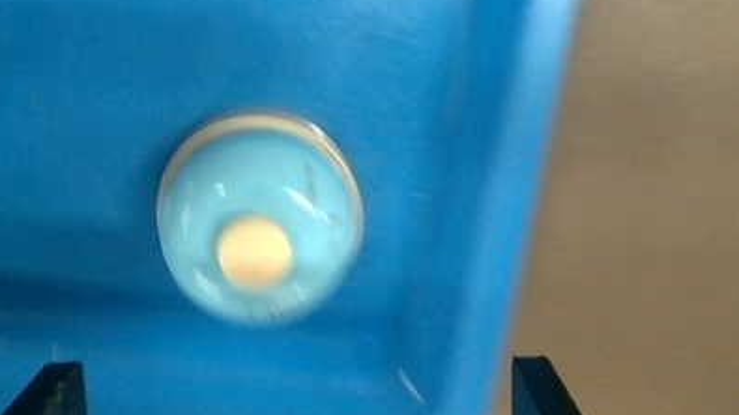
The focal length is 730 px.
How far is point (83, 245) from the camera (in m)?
0.243
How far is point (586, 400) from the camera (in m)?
0.268
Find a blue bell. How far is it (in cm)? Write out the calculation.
Location: (259, 217)
Endpoints: (158, 218), (362, 218)
Size in pixels = 362 - 158 = 204 px
Actual size: about 6.1 cm
Depth = focal length * actual size / size in pixels = 730 * 6.1 / 204 = 21.8 cm
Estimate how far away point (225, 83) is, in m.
0.235
